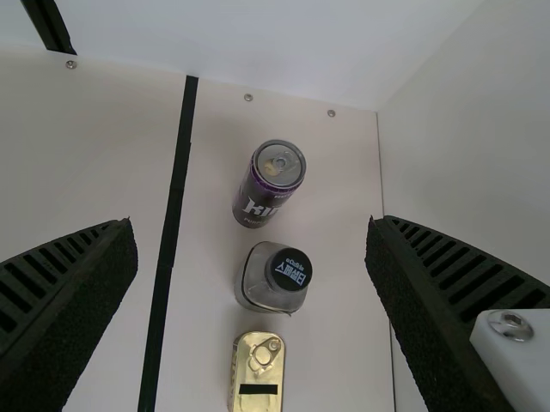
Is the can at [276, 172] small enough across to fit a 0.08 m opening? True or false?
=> true
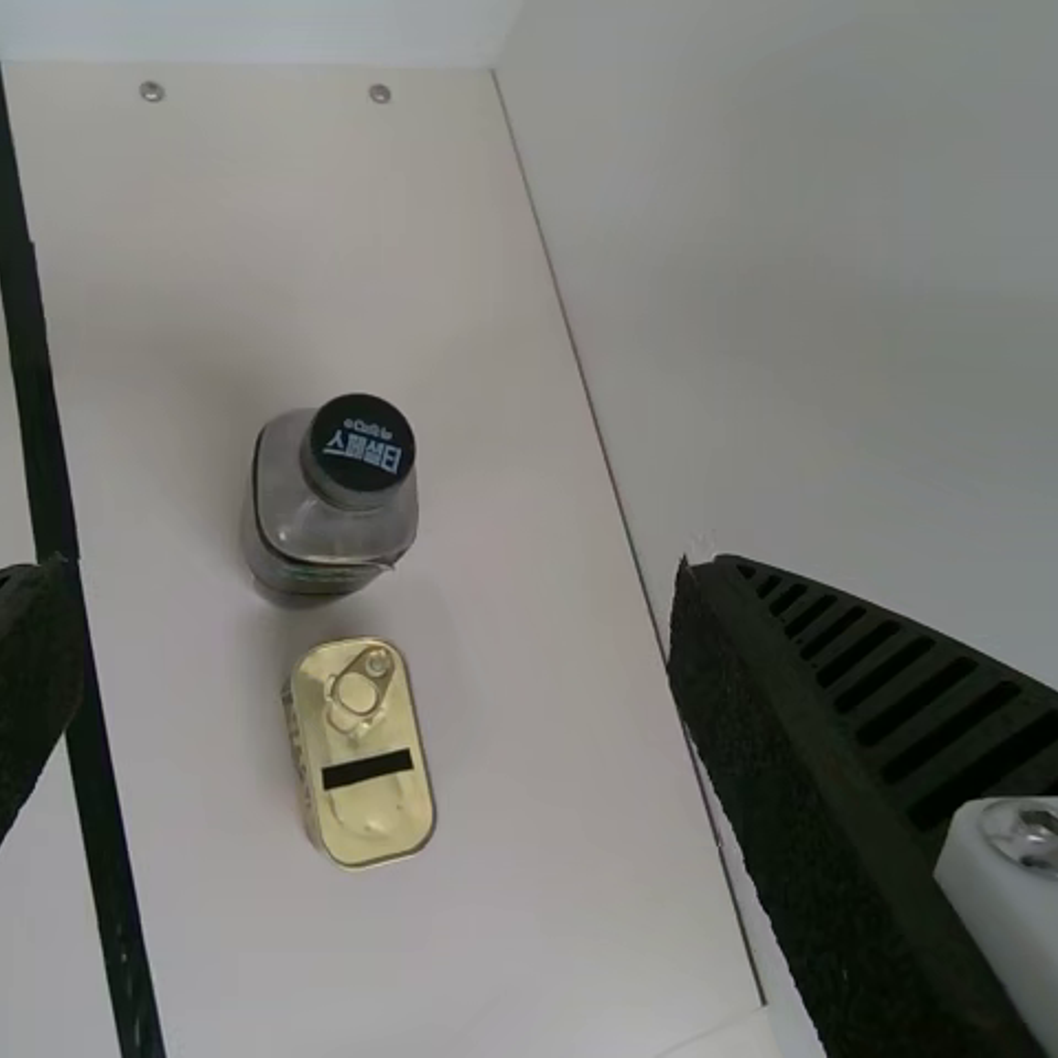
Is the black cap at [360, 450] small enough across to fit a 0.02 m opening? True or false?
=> false
